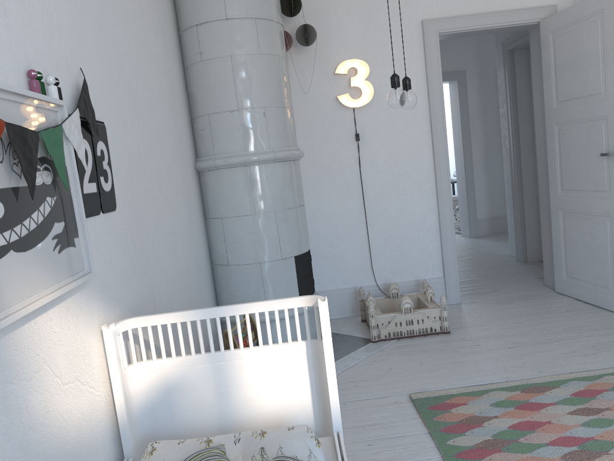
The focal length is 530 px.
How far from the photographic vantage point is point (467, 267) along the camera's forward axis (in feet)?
17.7

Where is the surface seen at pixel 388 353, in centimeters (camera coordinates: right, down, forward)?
(51, 74, 333)

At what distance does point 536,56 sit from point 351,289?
7.52 ft

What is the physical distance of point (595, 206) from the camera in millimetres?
3616

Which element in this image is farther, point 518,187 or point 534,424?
point 518,187

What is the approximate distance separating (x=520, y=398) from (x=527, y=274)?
255 cm

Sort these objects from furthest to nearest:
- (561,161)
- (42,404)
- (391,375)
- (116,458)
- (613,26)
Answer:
(561,161) → (613,26) → (391,375) → (116,458) → (42,404)

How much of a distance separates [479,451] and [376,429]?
18.4 inches

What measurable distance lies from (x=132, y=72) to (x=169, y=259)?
860 millimetres

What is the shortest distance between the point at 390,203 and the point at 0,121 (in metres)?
3.30

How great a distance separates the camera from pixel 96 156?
1.70 meters

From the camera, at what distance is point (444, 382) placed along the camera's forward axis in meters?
2.81

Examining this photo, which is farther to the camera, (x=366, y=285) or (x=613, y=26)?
(x=366, y=285)

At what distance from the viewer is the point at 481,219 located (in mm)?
7125

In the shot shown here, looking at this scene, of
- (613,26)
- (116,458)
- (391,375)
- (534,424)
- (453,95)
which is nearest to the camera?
(116,458)

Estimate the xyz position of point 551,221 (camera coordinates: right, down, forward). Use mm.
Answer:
(1897, -101, 4118)

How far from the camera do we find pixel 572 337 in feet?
10.6

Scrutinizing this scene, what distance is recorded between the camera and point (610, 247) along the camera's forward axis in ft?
11.6

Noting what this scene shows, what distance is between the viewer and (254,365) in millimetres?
1697

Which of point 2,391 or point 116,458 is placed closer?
point 2,391

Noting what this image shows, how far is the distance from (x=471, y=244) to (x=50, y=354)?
19.6ft

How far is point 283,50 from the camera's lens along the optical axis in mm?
3523

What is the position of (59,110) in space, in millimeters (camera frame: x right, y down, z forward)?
(-665, -334, 1426)
